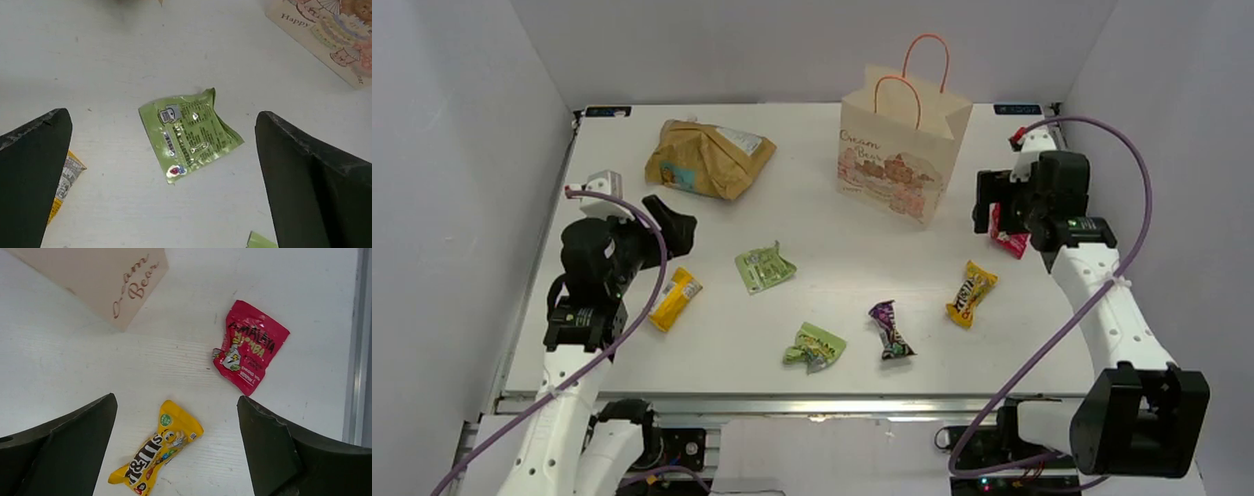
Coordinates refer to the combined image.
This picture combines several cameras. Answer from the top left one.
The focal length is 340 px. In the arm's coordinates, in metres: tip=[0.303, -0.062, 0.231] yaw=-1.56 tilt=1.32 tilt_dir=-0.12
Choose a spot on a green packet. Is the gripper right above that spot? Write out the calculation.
Green packet: at (190, 132)
Spot straight below the gripper: (70, 173)
Gap right in the picture ≈ 0.133 m
Gap up in the picture ≈ 0.056 m
Picture right, in the arm's axes = (cos(yaw), sin(yaw)) = (cos(-1.56), sin(-1.56)) = (0.011, -1.000)
Picture up, in the arm's axes = (-sin(yaw), cos(yaw)) = (1.000, 0.011)
Move = gap right * picture right + gap up * picture up = 0.133 * (0.011, -1.000) + 0.056 * (1.000, 0.011) = (0.057, -0.132) m
New position = tip + move = (0.303, -0.062) + (0.057, -0.132) = (0.360, -0.194) m
Distance to move = sqrt(0.057^2 + (-0.132)^2) = 0.144 m
Lined up (within 0.02 m)? 0.144 >= 0.02, so no
